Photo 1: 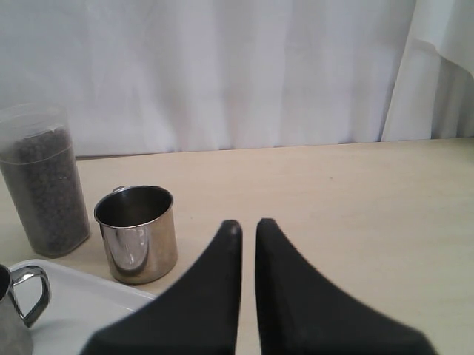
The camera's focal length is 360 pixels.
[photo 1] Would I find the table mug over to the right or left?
left
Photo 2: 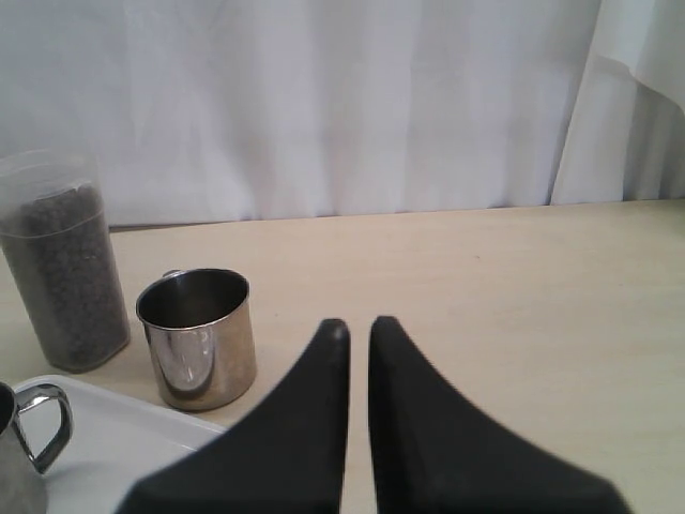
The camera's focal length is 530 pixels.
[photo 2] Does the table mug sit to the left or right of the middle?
left
